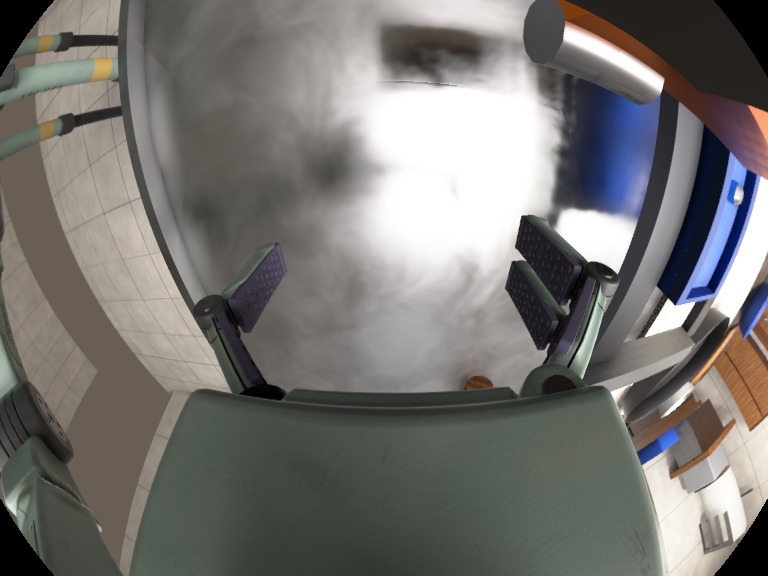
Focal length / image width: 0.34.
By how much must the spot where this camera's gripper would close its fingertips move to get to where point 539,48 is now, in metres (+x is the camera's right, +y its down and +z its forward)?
(0.026, -0.034, -0.097)

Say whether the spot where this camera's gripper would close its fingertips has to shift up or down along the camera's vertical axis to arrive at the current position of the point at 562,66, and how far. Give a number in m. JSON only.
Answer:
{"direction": "up", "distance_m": 0.029}

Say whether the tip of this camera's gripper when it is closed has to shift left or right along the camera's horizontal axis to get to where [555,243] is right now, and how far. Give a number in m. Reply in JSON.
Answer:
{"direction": "right", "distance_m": 0.061}

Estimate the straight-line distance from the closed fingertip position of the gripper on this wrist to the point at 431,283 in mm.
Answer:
97

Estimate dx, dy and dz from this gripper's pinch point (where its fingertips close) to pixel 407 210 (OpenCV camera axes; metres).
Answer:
(0.010, -0.038, 0.052)

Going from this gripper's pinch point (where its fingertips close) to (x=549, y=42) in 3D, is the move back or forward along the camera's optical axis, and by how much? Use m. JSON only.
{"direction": "back", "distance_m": 0.100}

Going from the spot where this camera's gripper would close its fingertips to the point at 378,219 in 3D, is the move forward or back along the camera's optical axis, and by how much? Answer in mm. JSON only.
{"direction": "forward", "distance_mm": 56}

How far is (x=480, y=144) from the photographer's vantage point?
0.495 ft

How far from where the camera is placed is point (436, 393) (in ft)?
0.147

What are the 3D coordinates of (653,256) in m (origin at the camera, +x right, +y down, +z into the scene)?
(0.180, -0.021, 0.109)

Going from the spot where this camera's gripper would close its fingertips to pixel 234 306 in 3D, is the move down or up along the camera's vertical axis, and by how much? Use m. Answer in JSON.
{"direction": "down", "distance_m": 0.024}

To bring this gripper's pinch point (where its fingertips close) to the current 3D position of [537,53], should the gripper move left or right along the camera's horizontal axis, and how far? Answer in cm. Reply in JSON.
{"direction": "right", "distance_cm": 2.6}

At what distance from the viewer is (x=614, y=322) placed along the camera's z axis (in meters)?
0.144

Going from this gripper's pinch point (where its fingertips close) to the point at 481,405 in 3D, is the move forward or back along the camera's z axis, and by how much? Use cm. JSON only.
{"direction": "back", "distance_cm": 9.2}

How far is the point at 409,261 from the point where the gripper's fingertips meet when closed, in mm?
78

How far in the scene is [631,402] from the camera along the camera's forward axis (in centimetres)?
35.5

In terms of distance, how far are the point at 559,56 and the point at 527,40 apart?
13 millimetres

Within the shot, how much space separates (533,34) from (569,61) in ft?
0.038

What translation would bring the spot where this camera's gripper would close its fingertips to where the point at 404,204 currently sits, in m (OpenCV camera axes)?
(0.007, -0.041, 0.049)
